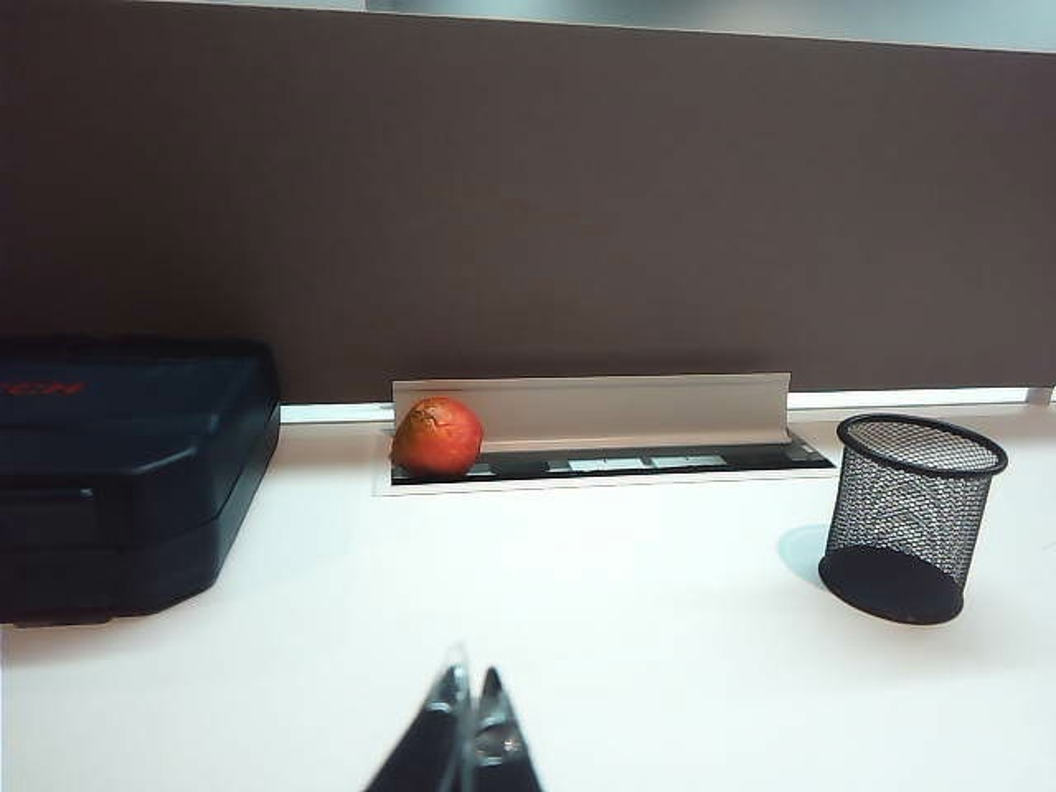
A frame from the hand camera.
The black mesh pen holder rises 9.7 cm from the work surface.
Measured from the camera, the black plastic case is 39.0 cm away.
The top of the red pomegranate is 4.9 cm above the work surface.
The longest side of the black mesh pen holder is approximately 12.7 cm.
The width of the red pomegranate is 6.6 cm.
